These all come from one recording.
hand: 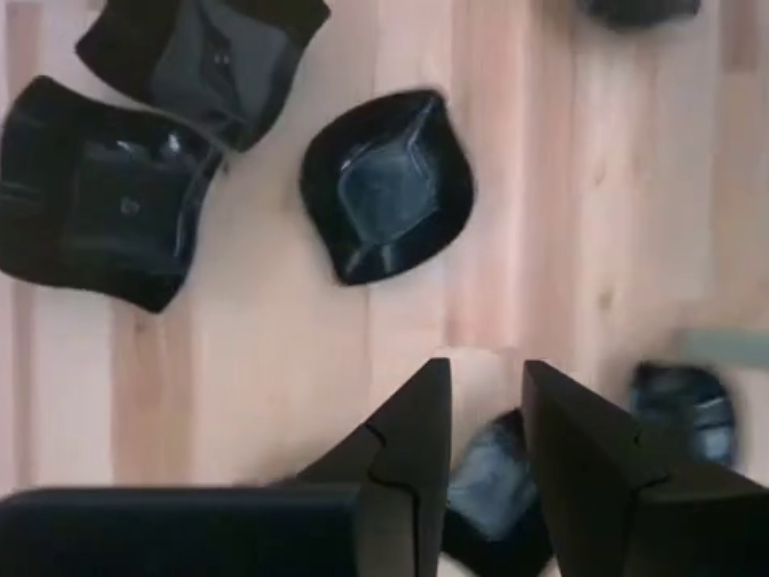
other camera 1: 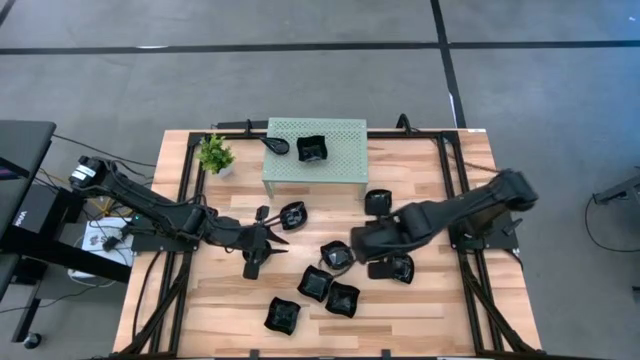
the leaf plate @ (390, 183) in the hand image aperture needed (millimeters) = 87
